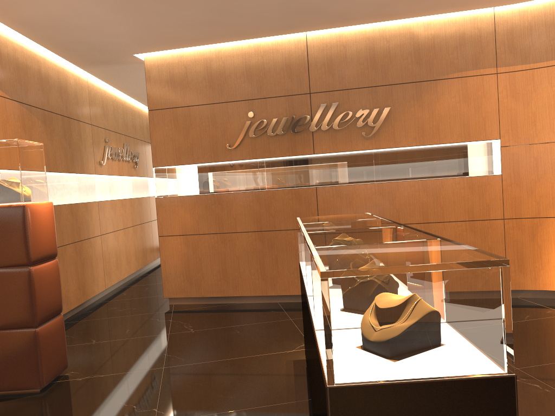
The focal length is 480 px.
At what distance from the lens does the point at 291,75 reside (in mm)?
5916

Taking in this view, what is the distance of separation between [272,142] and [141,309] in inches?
109

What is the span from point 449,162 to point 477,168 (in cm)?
31

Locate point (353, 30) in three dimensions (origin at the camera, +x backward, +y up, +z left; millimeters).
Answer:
(-5742, 2120, -910)

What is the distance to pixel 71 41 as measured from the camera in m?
5.51

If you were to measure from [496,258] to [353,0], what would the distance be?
4008 mm

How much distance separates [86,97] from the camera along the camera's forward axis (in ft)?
23.3

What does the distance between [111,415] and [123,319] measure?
8.67ft

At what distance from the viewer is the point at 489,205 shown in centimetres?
556

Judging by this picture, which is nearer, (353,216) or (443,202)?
(353,216)

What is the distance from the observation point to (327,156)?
19.4 feet

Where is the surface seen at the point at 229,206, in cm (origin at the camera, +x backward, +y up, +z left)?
(-618, 2, 62)

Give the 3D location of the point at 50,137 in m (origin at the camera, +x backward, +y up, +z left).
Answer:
(-5.87, 0.86, 2.77)

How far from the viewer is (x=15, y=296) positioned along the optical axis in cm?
373

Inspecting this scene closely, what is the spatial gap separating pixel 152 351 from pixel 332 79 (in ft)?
12.1

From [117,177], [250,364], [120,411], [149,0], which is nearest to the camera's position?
[120,411]

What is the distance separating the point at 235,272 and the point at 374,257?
15.2 ft

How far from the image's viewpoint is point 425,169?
5684 mm

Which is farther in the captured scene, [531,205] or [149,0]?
[531,205]

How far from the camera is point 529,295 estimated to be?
18.3 ft

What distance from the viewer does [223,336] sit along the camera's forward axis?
4931 mm

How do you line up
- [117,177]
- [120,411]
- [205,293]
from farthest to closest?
[117,177], [205,293], [120,411]

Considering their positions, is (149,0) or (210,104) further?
(210,104)
